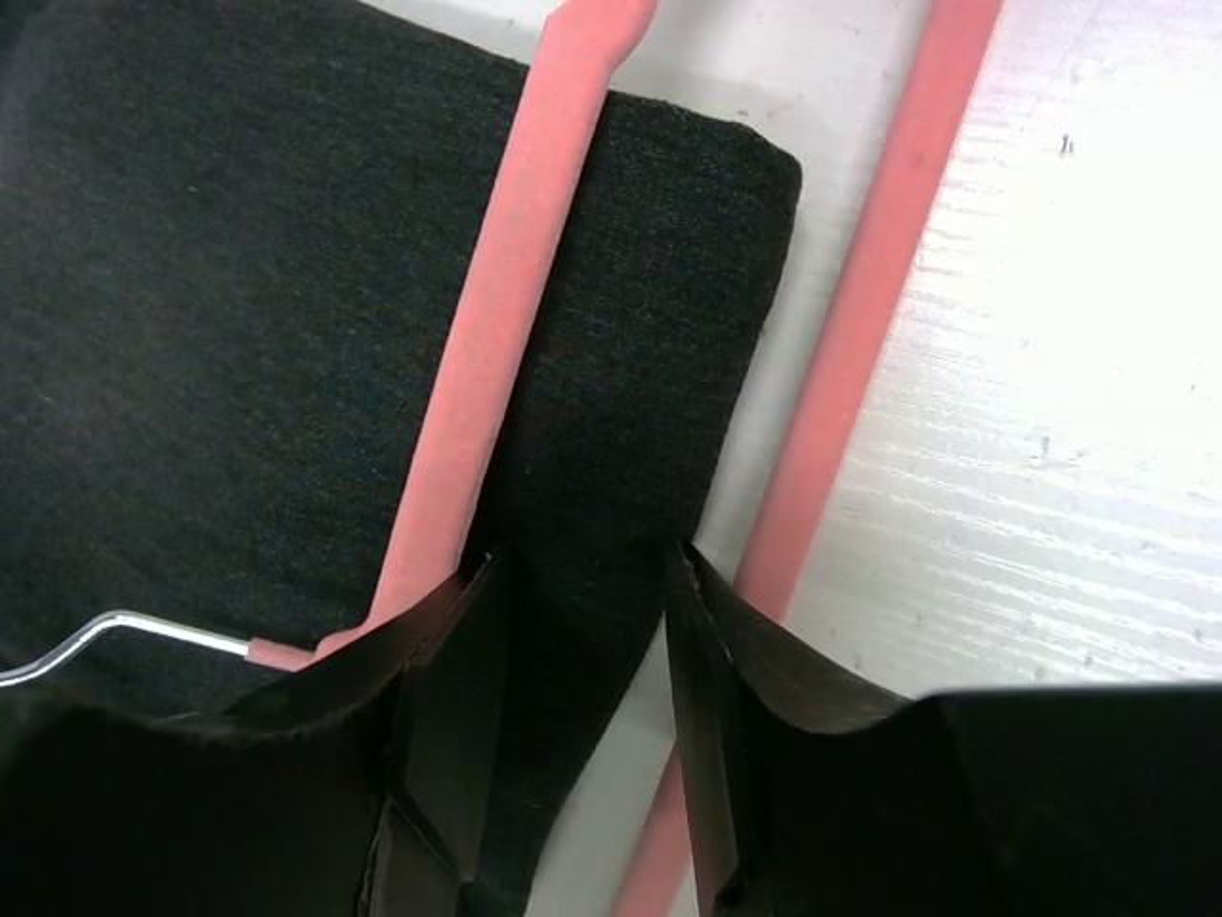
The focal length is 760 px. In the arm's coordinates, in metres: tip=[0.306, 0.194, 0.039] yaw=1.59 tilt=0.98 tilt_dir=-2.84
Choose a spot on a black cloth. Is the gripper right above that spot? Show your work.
Black cloth: pixel (243, 182)
Where the gripper would land: (588, 561)
Error right in the image: about -0.067 m
Error up in the image: about 0.078 m
Image right, in the arm's axes = (cos(yaw), sin(yaw)) = (cos(1.59), sin(1.59)) = (-0.019, 1.000)
Image up, in the arm's axes = (-sin(yaw), cos(yaw)) = (-1.000, -0.019)
Move = error right * image right + error up * image up = -0.067 * (-0.019, 1.000) + 0.078 * (-1.000, -0.019) = (-0.077, -0.068) m
Target = tip + move = (0.306, 0.194) + (-0.077, -0.068) = (0.229, 0.126) m
Distance to move = sqrt((-0.077)^2 + (-0.068)^2) = 0.103 m
Lined up (within 0.02 m)? 0.103 >= 0.02, so no
